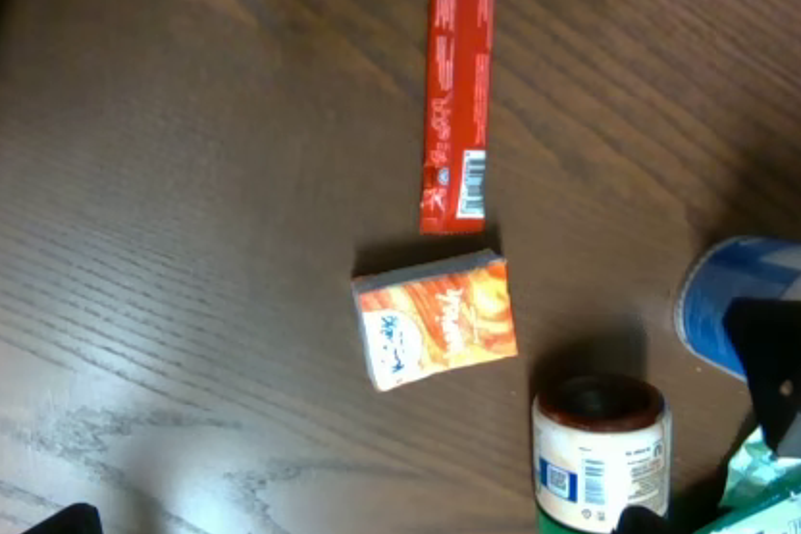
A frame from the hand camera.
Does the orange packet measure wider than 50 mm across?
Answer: yes
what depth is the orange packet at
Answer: 293 mm
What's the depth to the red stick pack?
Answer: 280 mm
